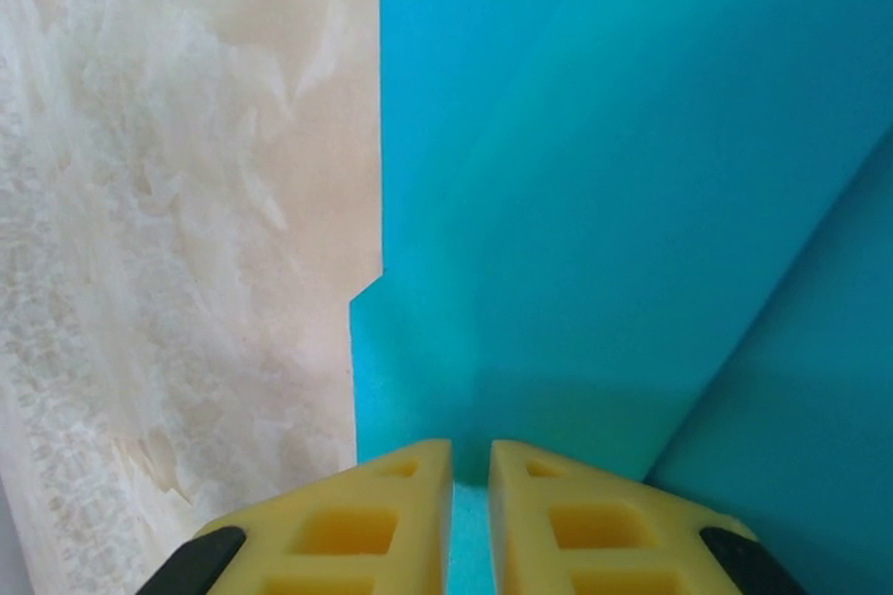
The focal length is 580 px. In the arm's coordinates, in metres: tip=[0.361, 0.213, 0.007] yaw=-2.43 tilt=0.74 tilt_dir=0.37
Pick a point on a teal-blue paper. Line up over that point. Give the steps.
Teal-blue paper: at (815, 439)
Spot straight below the gripper: (476, 466)
Gap right in the picture ≈ 0.045 m
Gap up in the picture ≈ 0.022 m
Picture right, in the arm's axes = (cos(yaw), sin(yaw)) = (cos(-2.43), sin(-2.43)) = (-0.757, -0.653)
Picture up, in the arm's axes = (-sin(yaw), cos(yaw)) = (0.653, -0.757)
Move = gap right × picture right + gap up × picture up = 0.045 × (-0.757, -0.653) + 0.022 × (0.653, -0.757) = (-0.020, -0.046) m
New position = tip + move = (0.361, 0.213) + (-0.020, -0.046) = (0.341, 0.167) m
Length of the move = √((-0.020)² + (-0.046)²) = 0.050 m
Lined up before the move (within 0.02 m)? 0.050 ≥ 0.02, so no
